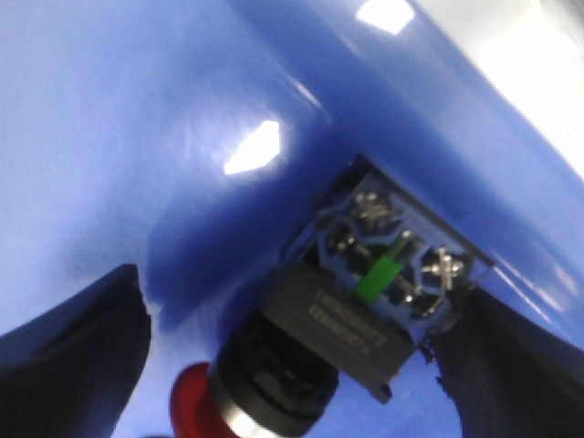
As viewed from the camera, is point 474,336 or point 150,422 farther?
point 150,422

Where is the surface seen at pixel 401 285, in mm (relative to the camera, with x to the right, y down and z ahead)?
(23, 18, 94)

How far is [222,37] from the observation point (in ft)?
0.370

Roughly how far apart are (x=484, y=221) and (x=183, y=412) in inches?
3.34

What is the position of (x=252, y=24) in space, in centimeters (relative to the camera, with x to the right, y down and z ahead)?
(-1.0, -4.3, 11.1)

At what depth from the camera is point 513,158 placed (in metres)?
0.099

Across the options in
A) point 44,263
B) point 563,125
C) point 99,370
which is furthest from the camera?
point 44,263

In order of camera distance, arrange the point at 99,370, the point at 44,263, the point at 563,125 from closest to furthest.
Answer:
the point at 99,370, the point at 563,125, the point at 44,263

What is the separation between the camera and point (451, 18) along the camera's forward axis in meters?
0.106

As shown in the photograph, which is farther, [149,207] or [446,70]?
[149,207]

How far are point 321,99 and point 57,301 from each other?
10.0 centimetres

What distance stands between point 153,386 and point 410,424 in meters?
0.081

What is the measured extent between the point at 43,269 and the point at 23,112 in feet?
0.152

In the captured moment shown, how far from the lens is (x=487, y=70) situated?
0.108m

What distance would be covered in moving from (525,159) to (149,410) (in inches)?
5.18

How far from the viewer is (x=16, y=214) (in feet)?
0.432

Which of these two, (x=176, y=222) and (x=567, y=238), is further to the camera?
(x=176, y=222)

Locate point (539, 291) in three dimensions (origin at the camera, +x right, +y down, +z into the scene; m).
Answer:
(0.066, 0.025, 0.121)

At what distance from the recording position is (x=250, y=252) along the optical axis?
126 millimetres

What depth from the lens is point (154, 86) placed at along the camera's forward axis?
0.117 meters

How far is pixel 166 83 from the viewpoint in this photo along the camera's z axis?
11.7 centimetres

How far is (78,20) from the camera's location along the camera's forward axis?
0.378ft
